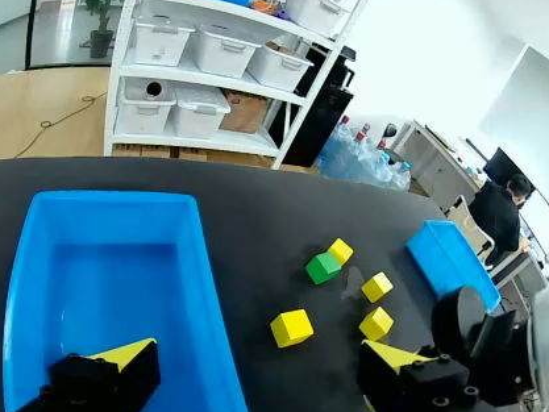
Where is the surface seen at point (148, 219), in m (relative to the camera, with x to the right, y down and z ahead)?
(-0.129, 0.011, 0.264)

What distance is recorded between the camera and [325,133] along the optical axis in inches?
75.68

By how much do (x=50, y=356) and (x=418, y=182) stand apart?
11.264ft

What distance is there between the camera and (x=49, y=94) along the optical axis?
156.0cm

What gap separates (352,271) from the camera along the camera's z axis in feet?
1.33

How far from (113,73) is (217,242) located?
3.994 ft

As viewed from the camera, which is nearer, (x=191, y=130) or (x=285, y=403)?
(x=285, y=403)

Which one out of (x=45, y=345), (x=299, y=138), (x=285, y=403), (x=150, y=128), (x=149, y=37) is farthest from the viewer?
(x=299, y=138)

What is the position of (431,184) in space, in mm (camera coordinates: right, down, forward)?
(1808, -294, 2848)

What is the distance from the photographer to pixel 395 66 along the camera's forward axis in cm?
226.3

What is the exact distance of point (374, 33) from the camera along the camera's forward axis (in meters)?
1.97

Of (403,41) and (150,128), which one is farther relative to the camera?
(403,41)

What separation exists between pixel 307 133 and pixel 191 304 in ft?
5.77

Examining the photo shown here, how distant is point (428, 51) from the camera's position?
7.225ft

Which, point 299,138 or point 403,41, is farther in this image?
point 403,41

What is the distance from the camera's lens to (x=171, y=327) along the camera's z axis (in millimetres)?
234

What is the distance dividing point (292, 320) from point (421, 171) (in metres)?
3.22

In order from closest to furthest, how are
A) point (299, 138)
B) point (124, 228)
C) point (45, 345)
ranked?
point (45, 345), point (124, 228), point (299, 138)

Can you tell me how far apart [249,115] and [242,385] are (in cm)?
165.4

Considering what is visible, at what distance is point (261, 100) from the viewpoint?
1643 mm

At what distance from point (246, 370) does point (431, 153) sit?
3.25m

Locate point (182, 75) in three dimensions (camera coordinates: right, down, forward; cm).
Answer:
(-43.8, -65.8, 121.3)

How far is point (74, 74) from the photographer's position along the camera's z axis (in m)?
1.91
